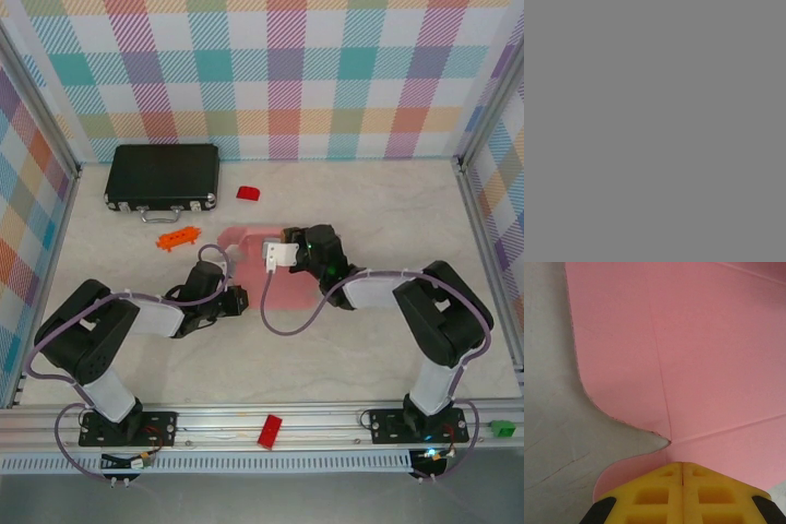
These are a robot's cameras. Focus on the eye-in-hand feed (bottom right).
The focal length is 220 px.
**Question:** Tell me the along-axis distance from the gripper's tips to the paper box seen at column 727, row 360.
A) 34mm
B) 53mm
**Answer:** B

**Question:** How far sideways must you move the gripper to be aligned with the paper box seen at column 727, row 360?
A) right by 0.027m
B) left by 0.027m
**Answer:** A

